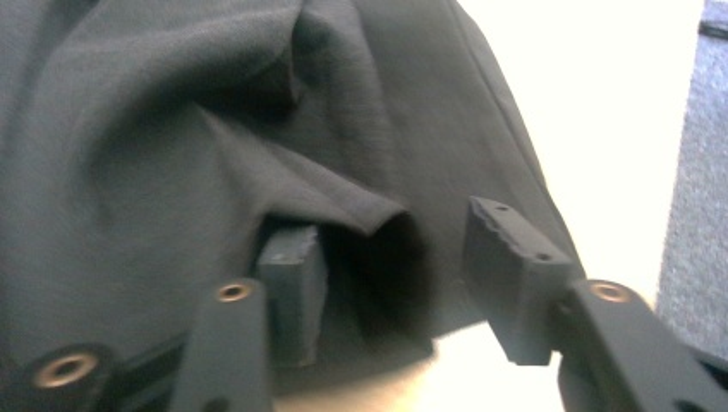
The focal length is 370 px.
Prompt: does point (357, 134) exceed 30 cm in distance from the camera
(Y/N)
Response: N.

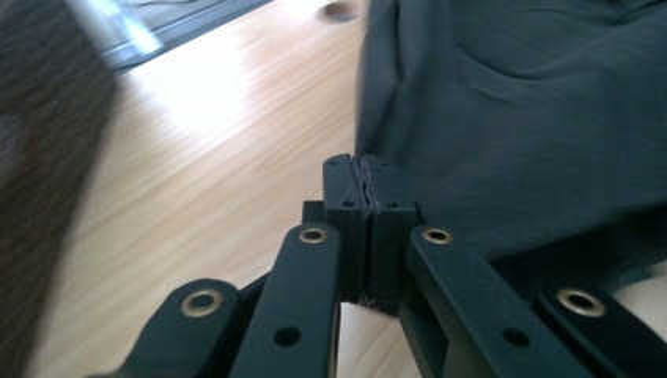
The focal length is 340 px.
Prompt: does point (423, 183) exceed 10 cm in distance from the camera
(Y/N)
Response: Y.

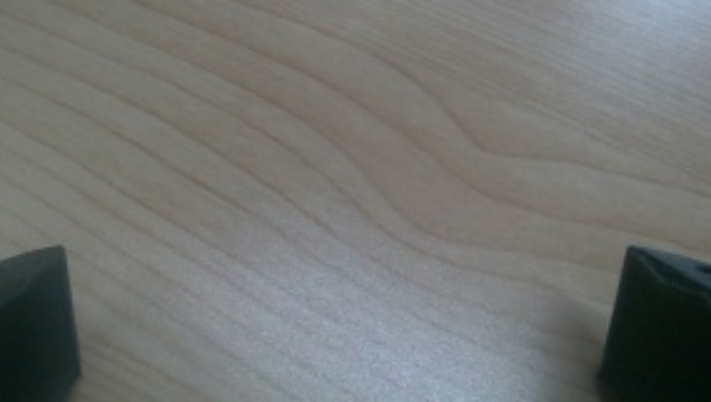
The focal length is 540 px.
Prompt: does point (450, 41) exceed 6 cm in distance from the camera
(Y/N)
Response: Y.

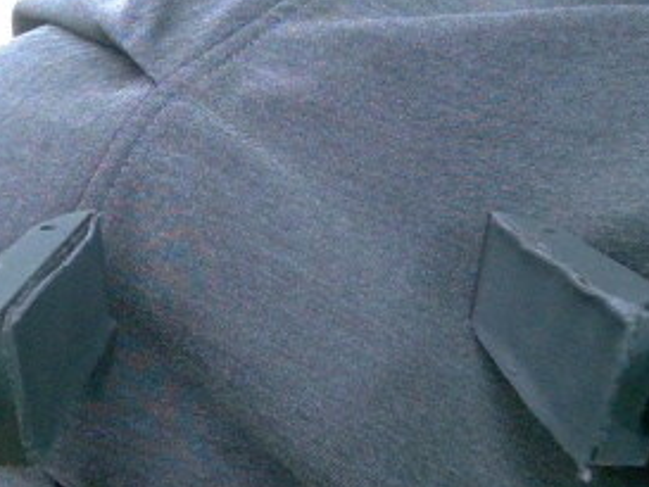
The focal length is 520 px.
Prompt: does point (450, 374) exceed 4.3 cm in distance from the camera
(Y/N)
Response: Y.

